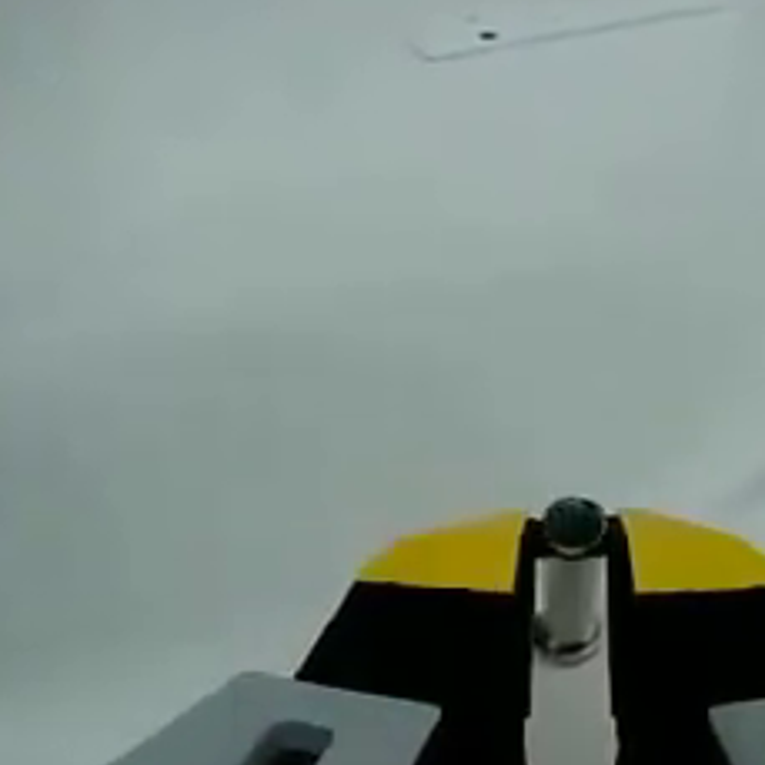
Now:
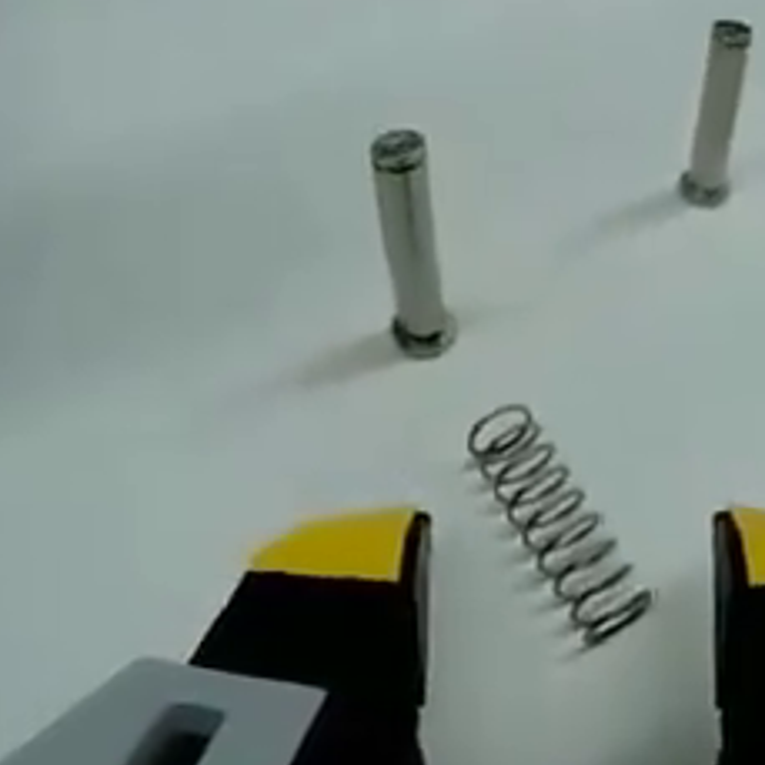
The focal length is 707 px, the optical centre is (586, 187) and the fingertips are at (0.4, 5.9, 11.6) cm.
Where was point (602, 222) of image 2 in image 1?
[758, 478]
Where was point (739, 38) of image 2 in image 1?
out of view
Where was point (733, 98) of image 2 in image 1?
out of view
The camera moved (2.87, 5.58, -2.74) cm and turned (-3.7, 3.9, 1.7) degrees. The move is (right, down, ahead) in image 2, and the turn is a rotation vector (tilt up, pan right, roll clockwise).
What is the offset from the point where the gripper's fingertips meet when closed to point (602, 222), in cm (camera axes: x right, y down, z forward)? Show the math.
Match in image 1: (758, 478)
Lens distortion: too large to triangulate
Depth by eye ≈ 21.4 cm
Right of the camera = (x − centre x) × depth / focal length = (602 − 586) × 21.4 / 707 = 0.5 cm
Down from the camera = (y − centre y) × depth / focal length = (222 − 187) × 21.4 / 707 = 1.1 cm
Offset = (right, down, depth) − fingertips = (0.5, 1.1, 21.4) − (0.4, 5.9, 11.6) = (0.1, -4.8, 9.8) cm
Would the fingertips close on that exact spot? no
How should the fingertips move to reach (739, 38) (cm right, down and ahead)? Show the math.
Match in image 1: out of view, so can't triangulate
Depth by eye ≈ 19.1 cm
Right of the camera ≈ 4.3 cm
Down from the camera ≈ -4.2 cm
Offset = (right, down, depth) − fingertips = (4.3, -4.2, 19.1) − (0.4, 5.9, 11.6) = (3.9, -10.1, 7.5) cm
Would the fingertips close on that exact spot? no
